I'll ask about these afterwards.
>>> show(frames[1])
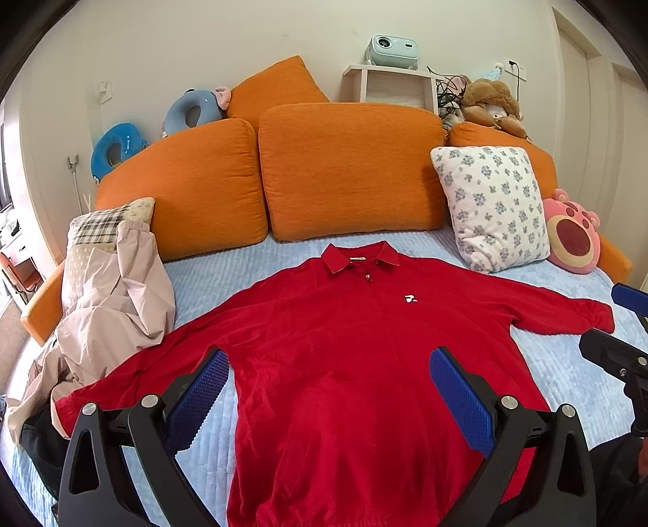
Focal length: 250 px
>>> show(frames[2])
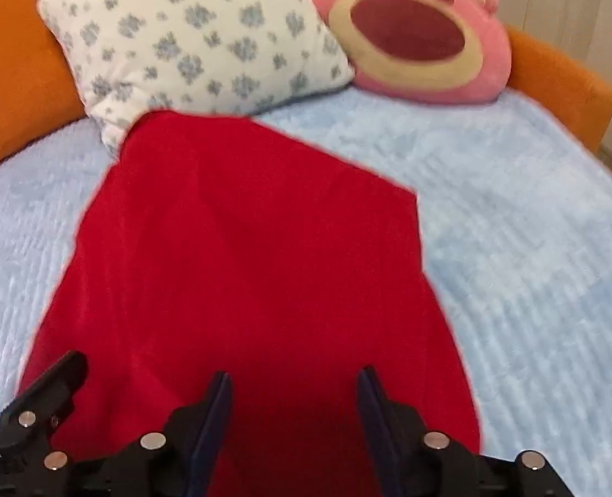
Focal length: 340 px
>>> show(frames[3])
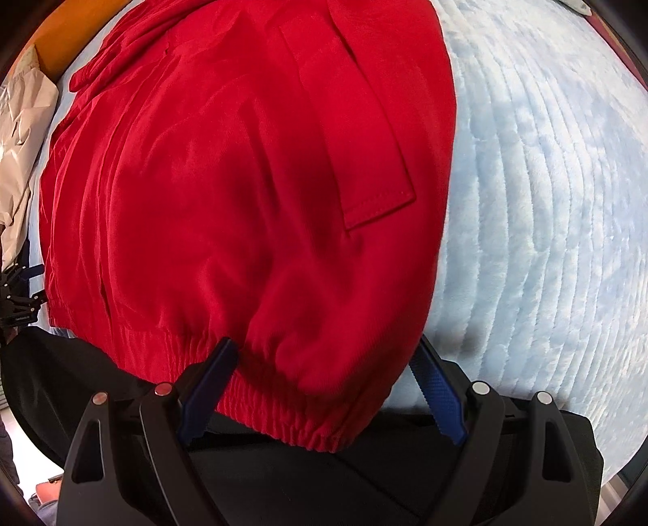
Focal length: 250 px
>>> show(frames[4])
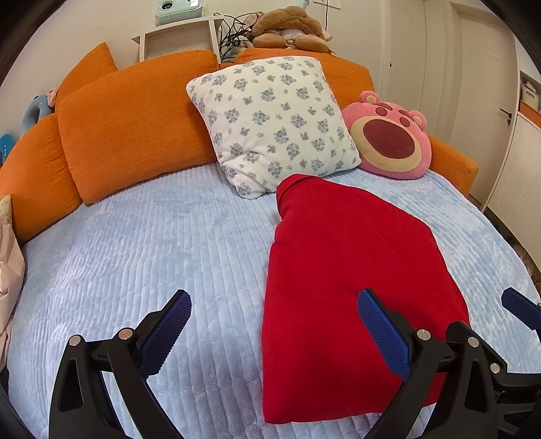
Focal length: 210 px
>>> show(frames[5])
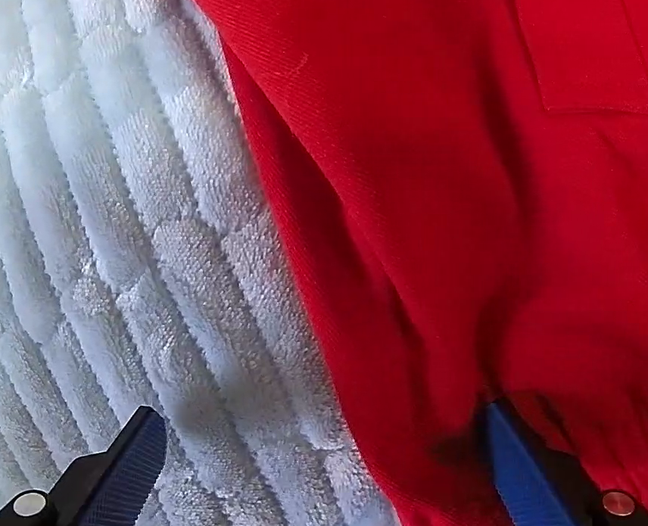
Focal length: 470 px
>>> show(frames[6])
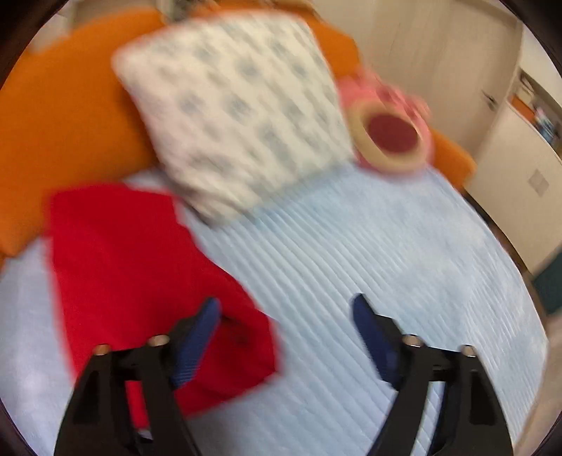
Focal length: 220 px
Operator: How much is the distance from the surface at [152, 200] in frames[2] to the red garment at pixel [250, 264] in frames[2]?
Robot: The distance from the surface at [152, 200] in frames[2] to the red garment at pixel [250, 264] in frames[2] is 84 mm.
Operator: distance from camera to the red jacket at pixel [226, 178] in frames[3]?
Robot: Seen from the camera, the red jacket at pixel [226, 178] in frames[3] lies at a depth of 103 mm.
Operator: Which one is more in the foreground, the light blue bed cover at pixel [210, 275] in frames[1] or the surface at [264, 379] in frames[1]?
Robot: Between the light blue bed cover at pixel [210, 275] in frames[1] and the surface at [264, 379] in frames[1], the one closer to the camera is the surface at [264, 379] in frames[1].
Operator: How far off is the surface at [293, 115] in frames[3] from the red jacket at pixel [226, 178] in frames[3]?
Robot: The direct distance between the red jacket at pixel [226, 178] in frames[3] and the surface at [293, 115] in frames[3] works out to 42 mm.
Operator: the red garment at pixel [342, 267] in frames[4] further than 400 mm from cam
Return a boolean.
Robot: false
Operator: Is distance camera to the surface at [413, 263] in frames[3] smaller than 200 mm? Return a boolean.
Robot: true
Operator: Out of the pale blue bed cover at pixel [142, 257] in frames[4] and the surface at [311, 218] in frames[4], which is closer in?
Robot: In the depth comparison of the pale blue bed cover at pixel [142, 257] in frames[4] and the surface at [311, 218] in frames[4], the closer one is the surface at [311, 218] in frames[4].
